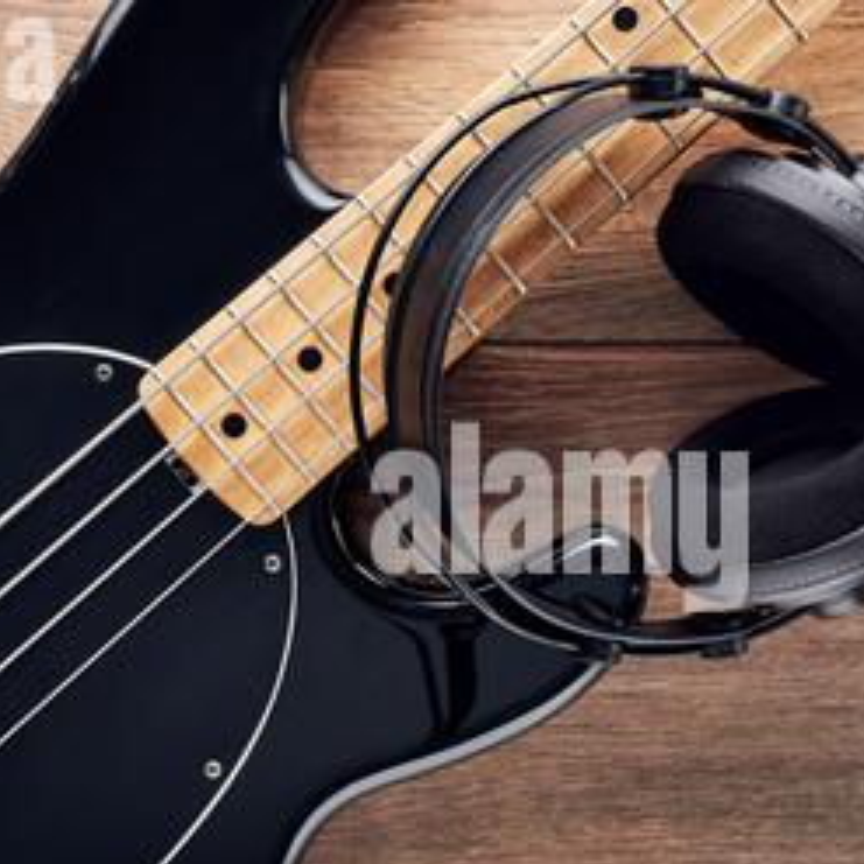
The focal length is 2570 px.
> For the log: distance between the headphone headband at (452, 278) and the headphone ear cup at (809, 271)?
4.5 inches
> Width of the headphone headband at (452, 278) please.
6.5 inches
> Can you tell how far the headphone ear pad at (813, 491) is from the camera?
31.8 inches
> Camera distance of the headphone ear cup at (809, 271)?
31.4 inches
